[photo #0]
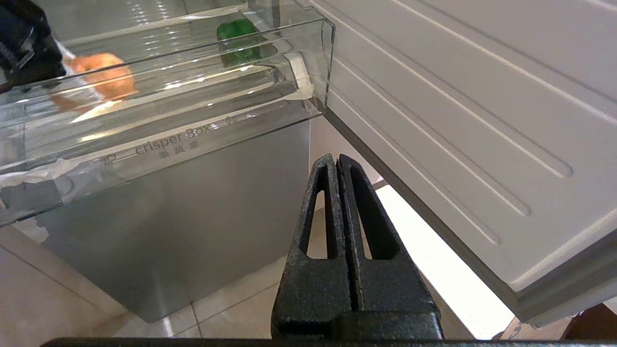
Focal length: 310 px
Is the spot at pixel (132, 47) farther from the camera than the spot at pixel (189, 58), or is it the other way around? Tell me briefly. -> The more distant is the spot at pixel (132, 47).
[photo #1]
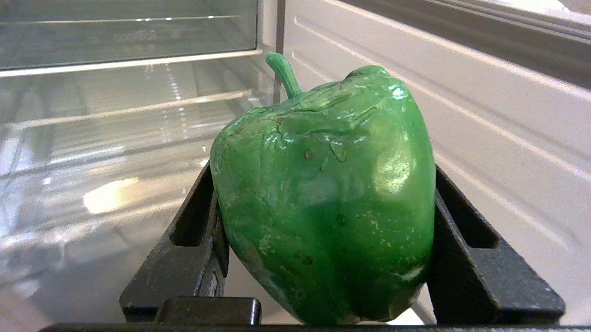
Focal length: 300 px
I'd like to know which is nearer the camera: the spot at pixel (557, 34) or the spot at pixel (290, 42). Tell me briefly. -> Going with the spot at pixel (557, 34).
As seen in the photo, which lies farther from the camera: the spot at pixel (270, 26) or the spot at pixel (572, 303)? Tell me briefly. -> the spot at pixel (270, 26)
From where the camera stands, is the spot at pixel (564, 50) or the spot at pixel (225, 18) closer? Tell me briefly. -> Going with the spot at pixel (564, 50).
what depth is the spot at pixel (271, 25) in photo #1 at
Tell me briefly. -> 19.7 inches, roughly.
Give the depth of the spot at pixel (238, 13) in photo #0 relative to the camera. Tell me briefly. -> I'd estimate 23.7 inches.
